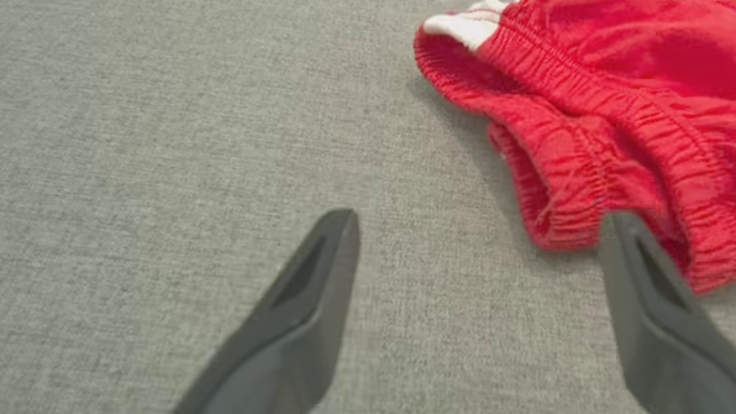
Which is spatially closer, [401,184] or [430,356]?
[430,356]

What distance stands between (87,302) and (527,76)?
140 millimetres

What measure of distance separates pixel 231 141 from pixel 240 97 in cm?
2.3

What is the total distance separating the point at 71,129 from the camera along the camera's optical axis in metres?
0.20

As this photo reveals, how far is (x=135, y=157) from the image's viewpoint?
7.43 inches

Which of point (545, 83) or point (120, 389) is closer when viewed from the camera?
point (120, 389)

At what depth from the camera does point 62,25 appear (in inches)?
9.28

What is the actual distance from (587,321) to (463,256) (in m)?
0.04

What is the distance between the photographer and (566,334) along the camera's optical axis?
15.3 centimetres

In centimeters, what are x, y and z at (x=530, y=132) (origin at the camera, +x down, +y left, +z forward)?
(-2.1, -4.8, 17.3)

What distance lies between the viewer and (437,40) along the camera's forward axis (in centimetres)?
21.1

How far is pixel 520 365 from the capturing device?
147 mm

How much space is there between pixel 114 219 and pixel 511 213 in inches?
4.38

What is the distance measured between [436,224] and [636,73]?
0.09m

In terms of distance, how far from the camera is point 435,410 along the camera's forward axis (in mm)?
139

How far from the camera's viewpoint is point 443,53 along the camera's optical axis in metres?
0.21

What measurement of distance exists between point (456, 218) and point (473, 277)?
0.071 ft

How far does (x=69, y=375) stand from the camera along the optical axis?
143 millimetres

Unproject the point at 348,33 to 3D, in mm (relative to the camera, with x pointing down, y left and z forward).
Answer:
(-69, 7, 246)

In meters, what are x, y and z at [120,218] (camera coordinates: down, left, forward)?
(0.003, 0.066, 0.172)
